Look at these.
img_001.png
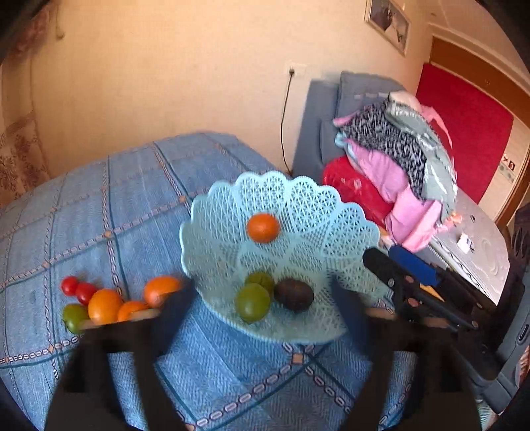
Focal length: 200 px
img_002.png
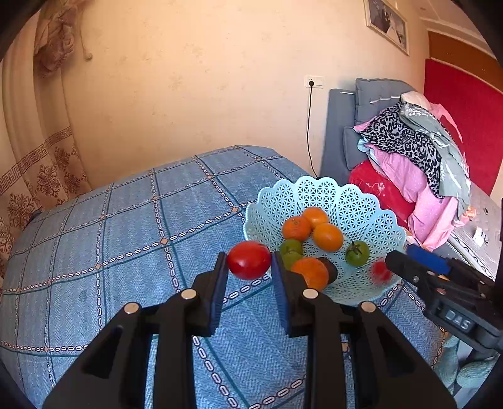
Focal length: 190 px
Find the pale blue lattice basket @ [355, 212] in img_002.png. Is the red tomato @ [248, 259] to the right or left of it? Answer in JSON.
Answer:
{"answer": "left"}
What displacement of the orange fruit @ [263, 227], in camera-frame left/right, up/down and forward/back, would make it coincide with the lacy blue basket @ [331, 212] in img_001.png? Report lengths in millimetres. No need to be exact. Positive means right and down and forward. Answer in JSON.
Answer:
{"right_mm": 94, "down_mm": -20, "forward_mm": 37}
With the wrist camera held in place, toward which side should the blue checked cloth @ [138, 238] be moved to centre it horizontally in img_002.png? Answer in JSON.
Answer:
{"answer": "right"}
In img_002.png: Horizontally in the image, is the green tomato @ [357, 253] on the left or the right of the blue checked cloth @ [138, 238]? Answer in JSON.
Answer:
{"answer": "right"}
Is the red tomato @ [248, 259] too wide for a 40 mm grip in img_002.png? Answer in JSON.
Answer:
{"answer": false}
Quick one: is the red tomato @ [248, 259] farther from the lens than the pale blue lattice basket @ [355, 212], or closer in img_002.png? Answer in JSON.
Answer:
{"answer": "closer"}
